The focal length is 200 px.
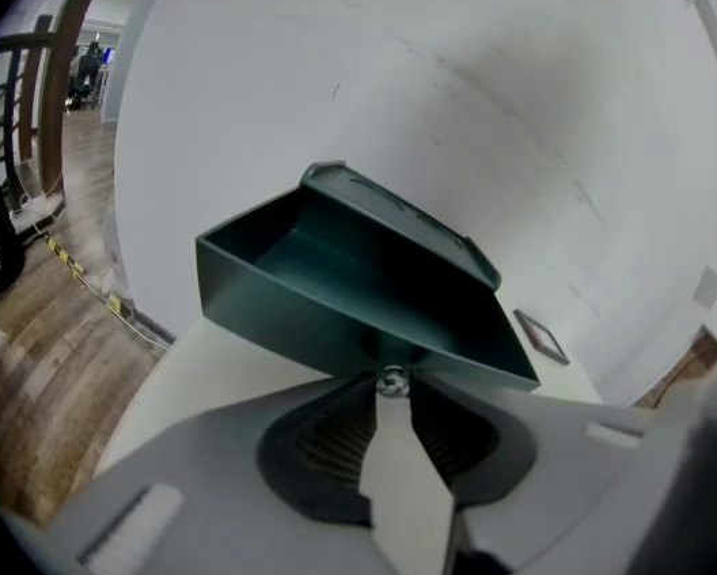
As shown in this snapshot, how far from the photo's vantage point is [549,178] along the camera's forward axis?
0.728 ft

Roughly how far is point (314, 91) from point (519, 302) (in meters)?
0.539

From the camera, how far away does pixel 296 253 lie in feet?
0.659

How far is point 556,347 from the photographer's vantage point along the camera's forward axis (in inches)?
13.11

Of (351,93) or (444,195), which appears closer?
(351,93)

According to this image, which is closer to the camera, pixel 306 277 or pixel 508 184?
pixel 306 277

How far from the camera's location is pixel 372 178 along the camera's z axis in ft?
0.903

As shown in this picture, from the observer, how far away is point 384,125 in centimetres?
23.0

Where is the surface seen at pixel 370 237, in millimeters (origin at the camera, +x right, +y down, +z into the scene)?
(11, -51, 204)

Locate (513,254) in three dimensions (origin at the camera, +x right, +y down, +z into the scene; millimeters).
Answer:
(285, -58, 310)

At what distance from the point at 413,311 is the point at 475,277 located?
0.260ft

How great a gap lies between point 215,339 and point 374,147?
0.288 m

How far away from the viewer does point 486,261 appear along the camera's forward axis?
231 mm

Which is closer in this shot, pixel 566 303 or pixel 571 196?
pixel 571 196

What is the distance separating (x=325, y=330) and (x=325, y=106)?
29.4 centimetres

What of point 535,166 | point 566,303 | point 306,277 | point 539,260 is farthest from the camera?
point 566,303

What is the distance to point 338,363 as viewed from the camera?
0.418 feet

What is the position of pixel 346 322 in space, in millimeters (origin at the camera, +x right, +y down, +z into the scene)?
(-7, 20, 114)

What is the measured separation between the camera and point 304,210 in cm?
19.9

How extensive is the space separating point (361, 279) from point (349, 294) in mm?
26

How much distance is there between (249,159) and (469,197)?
1.153 ft

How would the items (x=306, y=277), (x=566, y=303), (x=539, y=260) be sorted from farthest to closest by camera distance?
(x=566, y=303)
(x=539, y=260)
(x=306, y=277)

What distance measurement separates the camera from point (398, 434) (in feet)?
0.447
